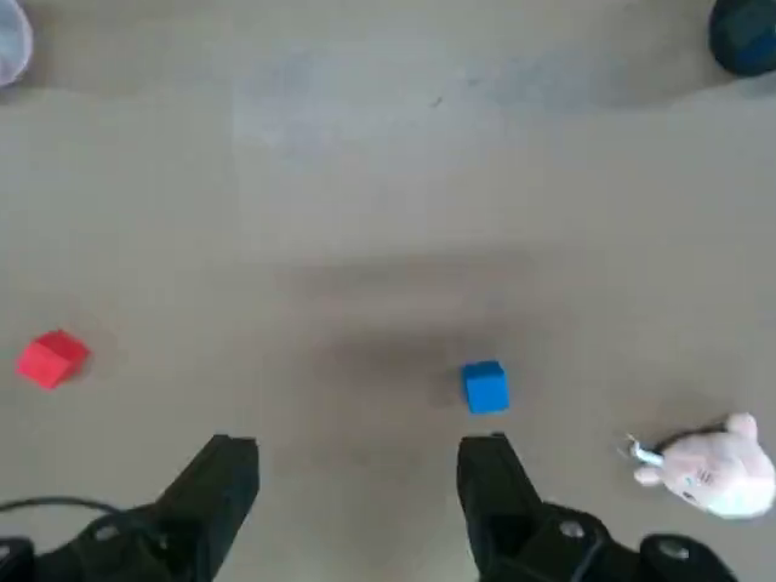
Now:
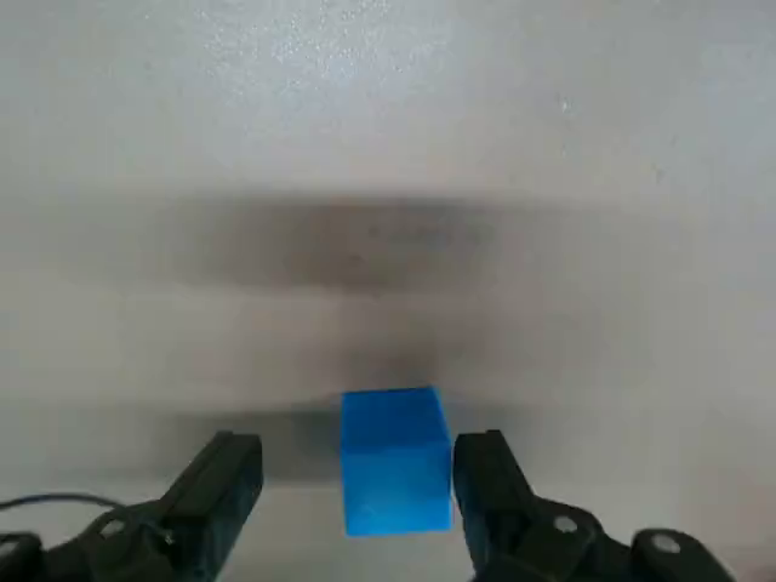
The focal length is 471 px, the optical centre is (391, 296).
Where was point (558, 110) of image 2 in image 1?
[527, 256]
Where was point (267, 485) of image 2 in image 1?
[434, 407]
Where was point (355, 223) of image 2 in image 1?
[461, 302]
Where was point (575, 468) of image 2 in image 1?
[560, 389]
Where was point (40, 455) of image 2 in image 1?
[349, 402]
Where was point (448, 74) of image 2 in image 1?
[488, 250]
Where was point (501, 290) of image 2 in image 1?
[517, 319]
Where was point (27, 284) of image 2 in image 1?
[350, 336]
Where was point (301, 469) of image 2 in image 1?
[447, 399]
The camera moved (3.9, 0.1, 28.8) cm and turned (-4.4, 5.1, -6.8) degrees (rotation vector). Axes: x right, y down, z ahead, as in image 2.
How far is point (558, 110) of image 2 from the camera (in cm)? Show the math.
In image 1: (527, 256)
Lens distortion: small
Corrected for the turn = (527, 256) rotated by (4.4, -5.1, 6.8) degrees = (489, 234)
Parallax in y = 234 - 110 = 124 px
Pixels from centre = 234 - 296 = -62 px
Depth = (focal length * move down - pixels from centre * move ahead) / parallax = (471 * 0.1 - (-62) * 28.8) / 124 = (47.1 - (-1785.6)) / 124 = 1832.7 / 124 = 14.8 cm
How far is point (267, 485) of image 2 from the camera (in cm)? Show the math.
In image 1: (434, 407)
Lens distortion: small
Corrected for the turn = (434, 407) rotated by (4.4, -5.1, 6.8) degrees = (381, 371)
Parallax in x = 381 - 267 = 114 px
Pixels from centre = 381 - 391 = -10 px
Depth = (focal length * move right - pixels from centre * move ahead) / parallax = (471 * 3.9 - (-10) * 28.8) / 114 = (1836.9 - (-288)) / 114 = 2124.9 / 114 = 18.6 cm
